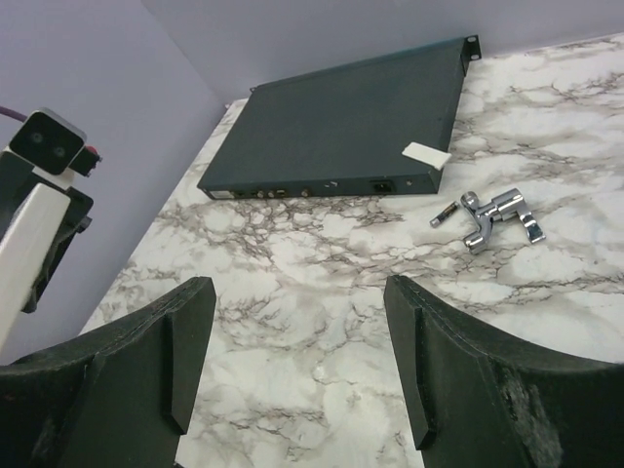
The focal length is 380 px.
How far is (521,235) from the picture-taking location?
1.388 ft

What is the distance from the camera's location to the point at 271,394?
45.6 cm

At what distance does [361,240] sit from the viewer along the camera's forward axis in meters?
0.524

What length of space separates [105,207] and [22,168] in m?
0.535

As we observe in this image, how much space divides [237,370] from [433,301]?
438mm

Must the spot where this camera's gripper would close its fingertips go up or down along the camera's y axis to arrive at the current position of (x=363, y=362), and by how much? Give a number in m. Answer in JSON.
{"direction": "down", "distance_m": 0.121}

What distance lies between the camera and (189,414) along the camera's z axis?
0.403ft

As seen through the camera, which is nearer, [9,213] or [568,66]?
[9,213]

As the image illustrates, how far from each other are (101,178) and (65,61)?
21.9cm

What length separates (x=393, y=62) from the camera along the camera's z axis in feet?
2.132

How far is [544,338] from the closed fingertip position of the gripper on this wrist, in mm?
314

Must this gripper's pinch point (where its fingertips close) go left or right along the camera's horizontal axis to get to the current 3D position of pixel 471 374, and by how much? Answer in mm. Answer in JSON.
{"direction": "right", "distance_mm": 36}

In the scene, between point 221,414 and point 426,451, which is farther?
point 221,414

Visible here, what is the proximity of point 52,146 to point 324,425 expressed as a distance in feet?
1.201

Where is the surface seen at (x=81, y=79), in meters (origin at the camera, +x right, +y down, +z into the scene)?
(-0.443, -0.298, 0.719)

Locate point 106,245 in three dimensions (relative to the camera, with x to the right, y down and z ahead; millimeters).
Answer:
(-425, 19, 778)

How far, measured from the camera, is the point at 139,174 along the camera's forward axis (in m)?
0.826

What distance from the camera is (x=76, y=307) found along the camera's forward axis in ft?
2.426

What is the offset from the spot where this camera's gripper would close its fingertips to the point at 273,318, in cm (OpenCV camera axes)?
(-4.9, 9.1, 36.9)

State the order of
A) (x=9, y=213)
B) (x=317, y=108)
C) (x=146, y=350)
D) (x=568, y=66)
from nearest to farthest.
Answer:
(x=146, y=350) < (x=9, y=213) < (x=568, y=66) < (x=317, y=108)

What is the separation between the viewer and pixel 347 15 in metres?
0.651

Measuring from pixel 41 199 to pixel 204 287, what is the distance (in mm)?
177

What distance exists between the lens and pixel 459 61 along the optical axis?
22.73 inches

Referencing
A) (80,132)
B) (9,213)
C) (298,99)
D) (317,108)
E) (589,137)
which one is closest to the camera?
(9,213)

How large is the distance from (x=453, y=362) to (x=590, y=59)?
61.7cm

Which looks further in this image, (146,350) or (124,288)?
(124,288)

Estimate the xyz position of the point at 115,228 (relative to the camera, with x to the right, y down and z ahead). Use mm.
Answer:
(-413, -15, 790)
